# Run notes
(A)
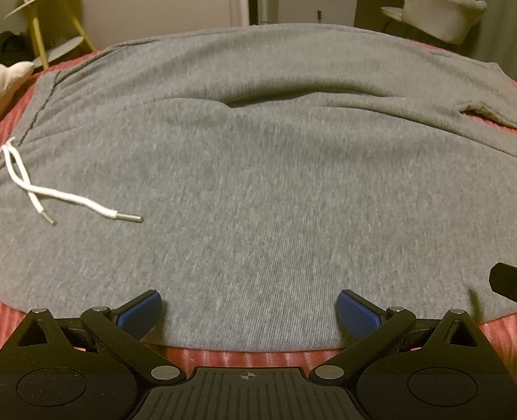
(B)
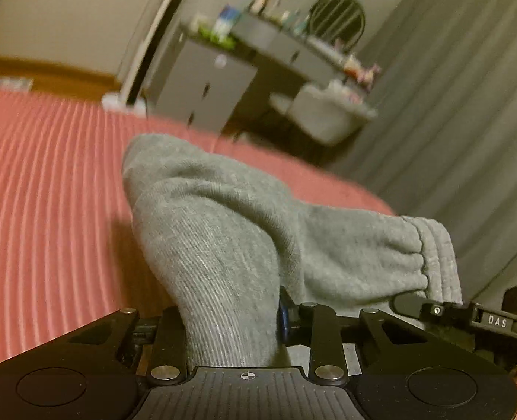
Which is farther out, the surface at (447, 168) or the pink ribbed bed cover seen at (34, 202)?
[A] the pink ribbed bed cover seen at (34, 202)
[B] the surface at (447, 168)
B
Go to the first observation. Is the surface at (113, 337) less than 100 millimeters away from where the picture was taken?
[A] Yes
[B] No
A
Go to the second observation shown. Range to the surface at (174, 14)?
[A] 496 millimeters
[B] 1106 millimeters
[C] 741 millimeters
B
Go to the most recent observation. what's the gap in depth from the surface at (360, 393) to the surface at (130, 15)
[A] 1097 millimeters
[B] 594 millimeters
A
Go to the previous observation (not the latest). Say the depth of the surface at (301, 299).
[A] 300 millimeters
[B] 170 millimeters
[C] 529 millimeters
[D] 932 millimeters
B
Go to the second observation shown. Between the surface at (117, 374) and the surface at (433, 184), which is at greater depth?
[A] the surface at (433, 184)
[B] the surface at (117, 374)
A
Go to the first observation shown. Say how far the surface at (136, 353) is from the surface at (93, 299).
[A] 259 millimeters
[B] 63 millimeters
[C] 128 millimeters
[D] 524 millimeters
C
